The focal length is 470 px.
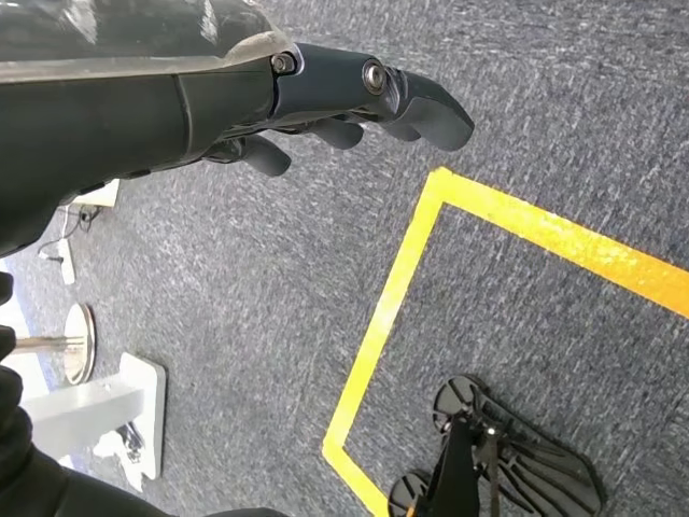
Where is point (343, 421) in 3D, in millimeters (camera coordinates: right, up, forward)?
(-1, -277, 790)

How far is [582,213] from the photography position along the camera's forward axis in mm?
541

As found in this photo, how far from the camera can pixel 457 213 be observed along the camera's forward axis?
0.645 meters

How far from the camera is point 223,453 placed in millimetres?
1019

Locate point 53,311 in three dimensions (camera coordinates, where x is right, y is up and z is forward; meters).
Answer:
(-1.070, -0.195, 1.693)

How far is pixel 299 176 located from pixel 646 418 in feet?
2.045

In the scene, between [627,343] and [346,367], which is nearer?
[627,343]

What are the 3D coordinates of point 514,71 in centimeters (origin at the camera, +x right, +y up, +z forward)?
(21.7, 23.9, 58.9)

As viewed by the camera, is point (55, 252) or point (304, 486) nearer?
point (304, 486)

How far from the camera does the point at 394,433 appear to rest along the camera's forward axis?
723 mm

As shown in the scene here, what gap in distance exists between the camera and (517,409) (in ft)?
1.954

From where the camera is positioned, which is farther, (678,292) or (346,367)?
(346,367)

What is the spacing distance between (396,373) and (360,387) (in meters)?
0.080

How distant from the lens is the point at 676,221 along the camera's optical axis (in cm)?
48.3

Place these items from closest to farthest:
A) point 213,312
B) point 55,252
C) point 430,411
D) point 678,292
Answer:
point 678,292
point 430,411
point 213,312
point 55,252

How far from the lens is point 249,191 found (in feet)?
3.075

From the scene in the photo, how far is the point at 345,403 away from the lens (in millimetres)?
787

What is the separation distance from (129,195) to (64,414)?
1.891ft

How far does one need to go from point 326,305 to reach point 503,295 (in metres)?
0.314

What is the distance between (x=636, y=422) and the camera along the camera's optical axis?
0.511m

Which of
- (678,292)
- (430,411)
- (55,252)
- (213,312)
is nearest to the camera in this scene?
(678,292)

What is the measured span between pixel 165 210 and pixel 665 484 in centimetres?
108.9

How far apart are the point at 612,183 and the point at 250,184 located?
648mm
